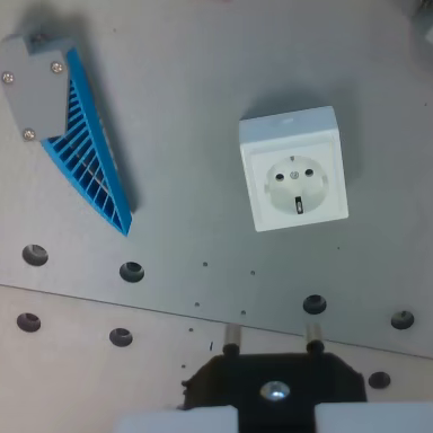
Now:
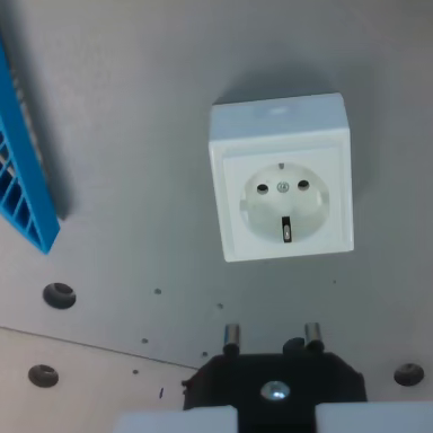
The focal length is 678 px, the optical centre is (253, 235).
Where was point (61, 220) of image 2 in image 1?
[132, 213]
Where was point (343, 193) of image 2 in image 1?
[337, 175]
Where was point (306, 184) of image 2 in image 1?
[311, 172]
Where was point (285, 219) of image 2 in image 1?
[298, 198]
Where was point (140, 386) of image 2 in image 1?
[194, 341]
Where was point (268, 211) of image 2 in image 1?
[285, 193]
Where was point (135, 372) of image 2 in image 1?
[191, 330]
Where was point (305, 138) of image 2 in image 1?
[307, 137]
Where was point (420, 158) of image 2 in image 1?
[394, 149]
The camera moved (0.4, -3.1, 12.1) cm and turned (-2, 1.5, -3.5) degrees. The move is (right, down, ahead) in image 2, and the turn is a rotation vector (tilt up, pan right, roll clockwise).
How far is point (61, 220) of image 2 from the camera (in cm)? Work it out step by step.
In image 1: (132, 213)
Lens distortion: small
Corrected for the turn = (132, 213) rotated by (2, -1.5, 3.5) degrees = (116, 181)
Parallax in x = 116 − 61 = 55 px
Pixels from centre = 116 − 253 = -137 px
Depth = (focal length × move right − pixels from centre × move ahead) ÷ parallax = (678 × 0.4 − (-137) × 12.1) ÷ 55 = (271.2 − (-1657.7)) ÷ 55 = 1928.9 ÷ 55 = 35.1 cm
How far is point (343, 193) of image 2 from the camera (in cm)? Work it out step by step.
In image 1: (337, 175)
Lens distortion: small
Corrected for the turn = (337, 175) rotated by (2, -1.5, 3.5) degrees = (324, 156)
Parallax in y = 156 − 193 = -37 px
Pixels from centre = 156 − 235 = -79 px
Depth = (focal length × move down − pixels from centre × move ahead) ÷ parallax = (678 × (-3.1) − (-79) × 12.1) ÷ (-37) = (-2101.8 − (-955.9)) ÷ (-37) = -1145.9 ÷ (-37) = 31.0 cm
